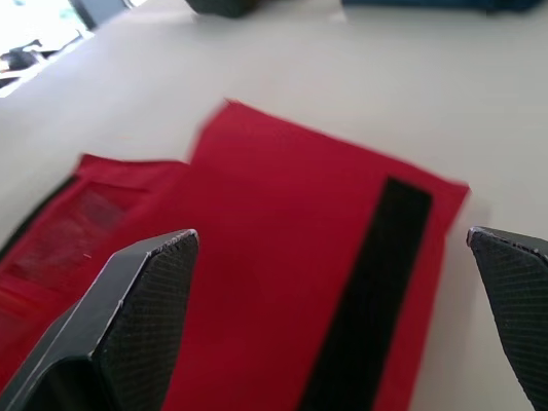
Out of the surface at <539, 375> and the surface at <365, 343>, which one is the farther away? surface at <365, 343>
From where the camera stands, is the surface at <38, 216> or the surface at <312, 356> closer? surface at <312, 356>
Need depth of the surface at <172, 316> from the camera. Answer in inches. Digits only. 3.2
